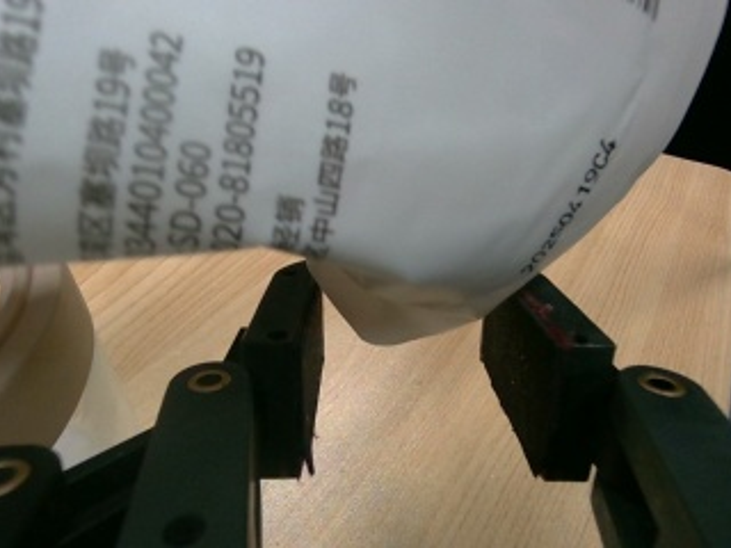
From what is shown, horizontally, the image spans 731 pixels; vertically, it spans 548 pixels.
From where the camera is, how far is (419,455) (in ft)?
0.517

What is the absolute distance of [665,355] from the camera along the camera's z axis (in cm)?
19.5

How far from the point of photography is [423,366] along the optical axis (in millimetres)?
187

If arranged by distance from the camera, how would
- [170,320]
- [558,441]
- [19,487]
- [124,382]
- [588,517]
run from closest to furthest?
[19,487] < [558,441] < [588,517] < [124,382] < [170,320]

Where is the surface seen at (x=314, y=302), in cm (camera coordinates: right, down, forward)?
(-0.9, 0.5, 9.0)

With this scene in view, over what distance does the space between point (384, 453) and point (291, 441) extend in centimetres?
9.1

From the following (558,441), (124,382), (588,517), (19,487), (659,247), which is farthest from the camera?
(659,247)

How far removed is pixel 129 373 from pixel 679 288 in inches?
9.28

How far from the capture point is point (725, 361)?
19.3 centimetres

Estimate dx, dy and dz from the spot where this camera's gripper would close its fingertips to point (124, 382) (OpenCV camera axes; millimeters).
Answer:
(-94, 31, 62)

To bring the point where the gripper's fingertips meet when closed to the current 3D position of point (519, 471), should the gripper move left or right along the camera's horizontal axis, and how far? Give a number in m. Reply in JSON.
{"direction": "right", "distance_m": 0.040}

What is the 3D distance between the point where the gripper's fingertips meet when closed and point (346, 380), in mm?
75

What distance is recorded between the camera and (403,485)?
0.491ft

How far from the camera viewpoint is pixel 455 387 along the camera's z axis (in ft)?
0.589

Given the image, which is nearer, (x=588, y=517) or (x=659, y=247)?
(x=588, y=517)

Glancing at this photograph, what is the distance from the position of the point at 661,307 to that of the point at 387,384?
0.425 ft

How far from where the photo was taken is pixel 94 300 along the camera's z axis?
0.687ft

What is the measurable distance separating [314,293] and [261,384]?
0.079ft

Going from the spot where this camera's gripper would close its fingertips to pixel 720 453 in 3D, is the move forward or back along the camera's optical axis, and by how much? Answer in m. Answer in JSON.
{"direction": "back", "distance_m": 0.059}

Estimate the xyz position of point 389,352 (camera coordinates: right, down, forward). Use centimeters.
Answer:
(0.9, 3.0, 19.2)

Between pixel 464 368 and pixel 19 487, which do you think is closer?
pixel 19 487

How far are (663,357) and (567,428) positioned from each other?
0.488 ft

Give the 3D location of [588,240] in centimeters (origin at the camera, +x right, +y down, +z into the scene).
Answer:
(11.4, -1.7, 25.6)

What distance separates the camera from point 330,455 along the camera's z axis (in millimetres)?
156

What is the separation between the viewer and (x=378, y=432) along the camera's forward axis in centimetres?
16.3

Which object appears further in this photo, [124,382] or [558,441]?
[124,382]

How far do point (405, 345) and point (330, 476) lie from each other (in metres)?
0.061
